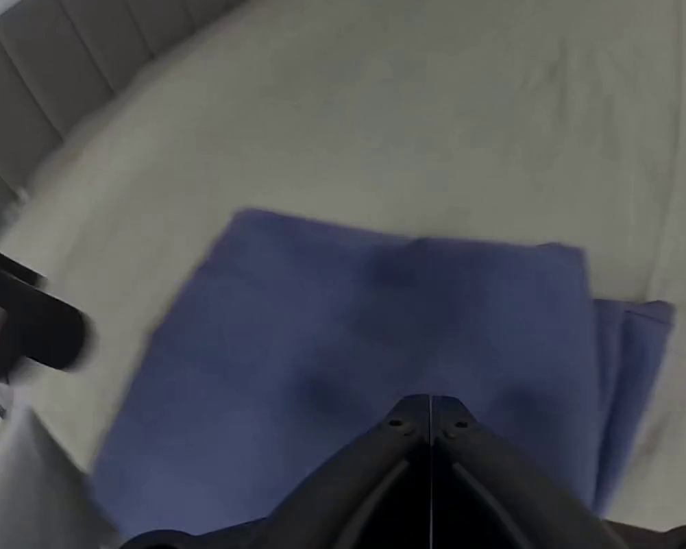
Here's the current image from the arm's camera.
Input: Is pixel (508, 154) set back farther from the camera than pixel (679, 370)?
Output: yes
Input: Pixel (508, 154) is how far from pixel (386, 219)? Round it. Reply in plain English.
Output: The distance is about 10 cm.
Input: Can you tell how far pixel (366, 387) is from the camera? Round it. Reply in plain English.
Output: That's 17 cm.
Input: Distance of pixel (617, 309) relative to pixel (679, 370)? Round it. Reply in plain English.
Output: Approximately 4 cm.
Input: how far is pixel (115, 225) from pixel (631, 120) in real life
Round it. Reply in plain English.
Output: Close to 48 cm.
